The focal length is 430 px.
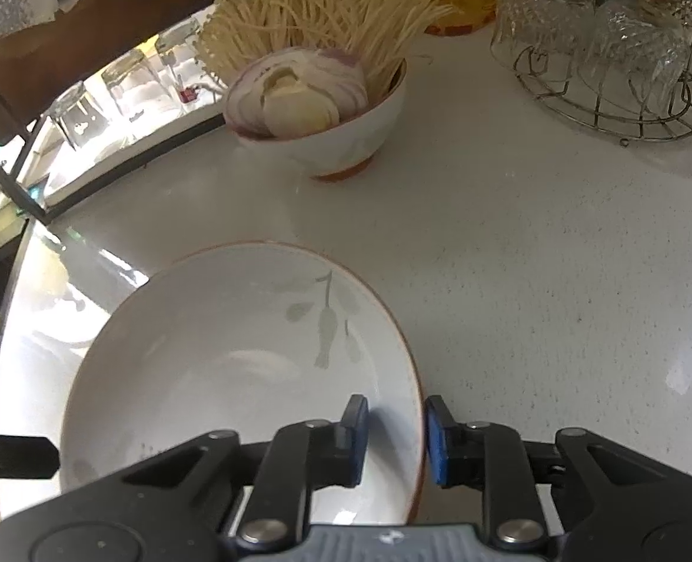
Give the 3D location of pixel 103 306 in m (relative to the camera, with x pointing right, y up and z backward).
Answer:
(-0.187, -0.018, -0.298)

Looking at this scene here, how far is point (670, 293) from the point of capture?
18.9 cm

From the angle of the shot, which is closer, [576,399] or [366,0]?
[576,399]

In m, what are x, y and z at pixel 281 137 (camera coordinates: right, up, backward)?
(-0.037, 0.079, -0.232)

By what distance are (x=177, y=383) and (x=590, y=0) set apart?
32.2cm

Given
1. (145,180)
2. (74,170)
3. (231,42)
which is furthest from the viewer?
(74,170)

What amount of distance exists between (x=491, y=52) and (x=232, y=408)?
356 mm

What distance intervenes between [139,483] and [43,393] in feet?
0.953

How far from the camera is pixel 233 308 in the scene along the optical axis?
7.91 inches

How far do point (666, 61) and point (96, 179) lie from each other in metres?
0.487

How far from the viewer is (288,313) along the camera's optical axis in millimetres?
193

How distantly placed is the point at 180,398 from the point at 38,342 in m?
0.215

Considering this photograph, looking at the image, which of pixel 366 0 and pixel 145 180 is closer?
pixel 366 0

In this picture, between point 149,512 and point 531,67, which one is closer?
point 149,512

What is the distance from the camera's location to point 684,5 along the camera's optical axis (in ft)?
0.541

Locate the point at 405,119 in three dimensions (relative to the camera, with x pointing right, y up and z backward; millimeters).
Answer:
(43, 123, -313)

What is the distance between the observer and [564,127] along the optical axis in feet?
0.885

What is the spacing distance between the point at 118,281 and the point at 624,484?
33.7 cm

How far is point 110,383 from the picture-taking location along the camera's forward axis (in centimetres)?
18.9

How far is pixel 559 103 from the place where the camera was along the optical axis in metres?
0.282

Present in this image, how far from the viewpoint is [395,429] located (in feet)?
0.461

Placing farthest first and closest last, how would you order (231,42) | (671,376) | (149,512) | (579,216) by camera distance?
(231,42) → (579,216) → (671,376) → (149,512)

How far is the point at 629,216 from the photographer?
0.721 feet
